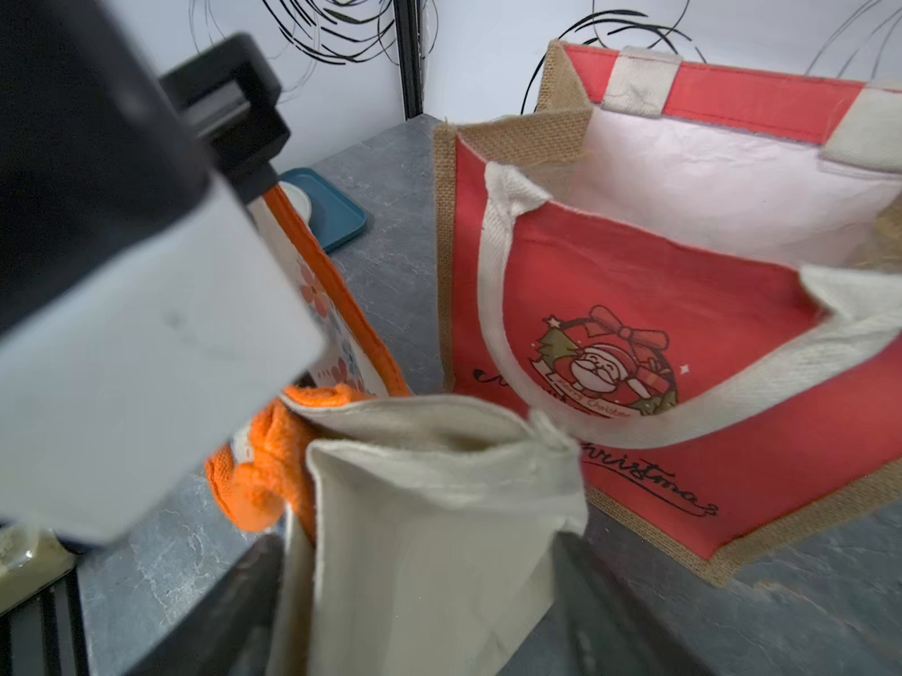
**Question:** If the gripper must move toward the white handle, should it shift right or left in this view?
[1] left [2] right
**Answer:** 2

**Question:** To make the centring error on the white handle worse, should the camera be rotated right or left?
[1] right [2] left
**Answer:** 2

